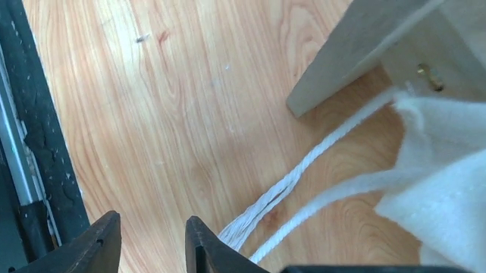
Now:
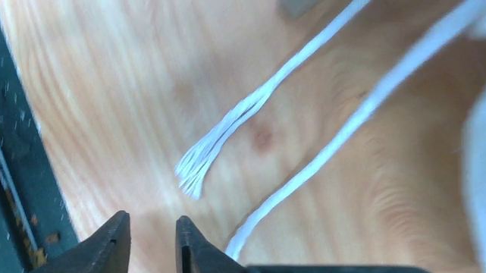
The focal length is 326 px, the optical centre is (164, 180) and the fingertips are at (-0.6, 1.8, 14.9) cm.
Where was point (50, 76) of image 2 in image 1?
[92, 150]
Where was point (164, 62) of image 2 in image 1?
[187, 144]
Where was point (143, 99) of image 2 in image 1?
[168, 175]
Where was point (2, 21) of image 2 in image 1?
[55, 102]
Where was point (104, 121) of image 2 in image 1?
[134, 191]
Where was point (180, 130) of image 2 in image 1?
[198, 204]
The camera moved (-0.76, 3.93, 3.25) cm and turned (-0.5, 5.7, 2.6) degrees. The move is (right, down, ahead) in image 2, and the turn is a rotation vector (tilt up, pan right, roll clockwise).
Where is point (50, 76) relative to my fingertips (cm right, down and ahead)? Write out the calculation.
Match in image 1: (92, 150)
Lens distortion: small
Without the rotation = (92, 150) rotated by (0.5, -5.7, -2.6) degrees = (56, 150)
Disparity in y = 150 − 76 = 74 px
Pixels from centre = 150 − 180 = -30 px
Depth = (focal length × move down − pixels from centre × move ahead) / disparity = (326 × 3.93 − (-30) × 3.25) / 74 = (1281.18 − (-97.5)) / 74 = 1378.68 / 74 = 18.6 cm
Right of the camera = (x − centre x) × depth / focal length = (50 − 164) × 18.6 / 326 = -6.5 cm
Down from the camera = (y − centre y) × depth / focal length = (76 − 180) × 18.6 / 326 = -5.9 cm
Offset = (right, down, depth) − fingertips = (-6.5, -5.9, 18.6) − (-0.6, 1.8, 14.9) = (-5.9, -7.7, 3.7) cm
Between the fingers? no
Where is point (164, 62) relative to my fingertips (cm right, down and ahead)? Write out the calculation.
Match in image 1: (187, 144)
Lens distortion: small
Without the rotation = (187, 144) rotated by (0.5, -5.7, -2.6) degrees = (153, 141)
Disparity in y = 141 − 62 = 79 px
Pixels from centre = 141 − 180 = -39 px
Depth = (focal length × move down − pixels from centre × move ahead) / disparity = (326 × 3.93 − (-39) × 3.25) / 79 = (1281.18 − (-126.75)) / 79 = 1407.93 / 79 = 17.8 cm
Right of the camera = (x − centre x) × depth / focal length = (164 − 164) × 17.8 / 326 = 0.0 cm
Down from the camera = (y − centre y) × depth / focal length = (62 − 180) × 17.8 / 326 = -6.4 cm
Offset = (right, down, depth) − fingertips = (0.0, -6.4, 17.8) − (-0.6, 1.8, 14.9) = (0.6, -8.2, 2.9) cm
Between the fingers? no
